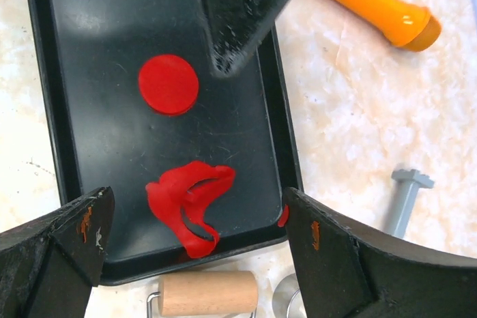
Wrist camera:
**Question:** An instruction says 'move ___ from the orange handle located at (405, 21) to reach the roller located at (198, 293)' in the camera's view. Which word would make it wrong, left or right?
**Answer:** Right.

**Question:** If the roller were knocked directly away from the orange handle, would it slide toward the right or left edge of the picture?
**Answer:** Left.

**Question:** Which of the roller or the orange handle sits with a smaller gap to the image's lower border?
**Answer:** The roller.

